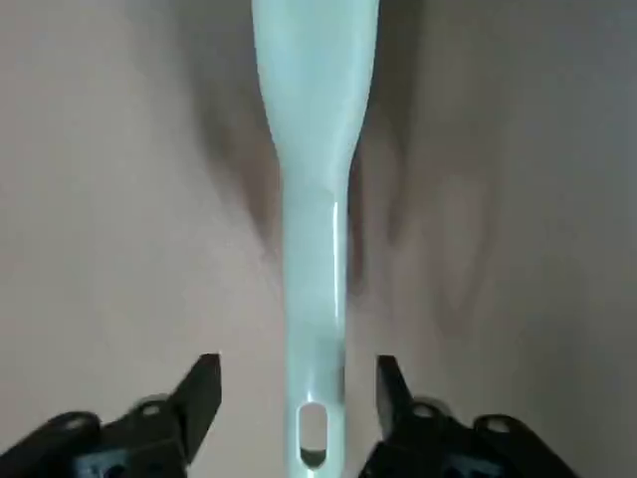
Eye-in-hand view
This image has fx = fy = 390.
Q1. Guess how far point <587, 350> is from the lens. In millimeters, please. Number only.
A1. 222

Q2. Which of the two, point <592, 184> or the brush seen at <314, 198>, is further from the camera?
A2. point <592, 184>

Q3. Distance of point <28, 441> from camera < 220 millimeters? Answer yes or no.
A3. yes

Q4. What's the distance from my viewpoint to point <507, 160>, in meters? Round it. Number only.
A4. 0.18

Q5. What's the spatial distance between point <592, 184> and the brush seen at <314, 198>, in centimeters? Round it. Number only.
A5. 14

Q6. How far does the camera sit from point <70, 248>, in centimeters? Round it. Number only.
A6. 20

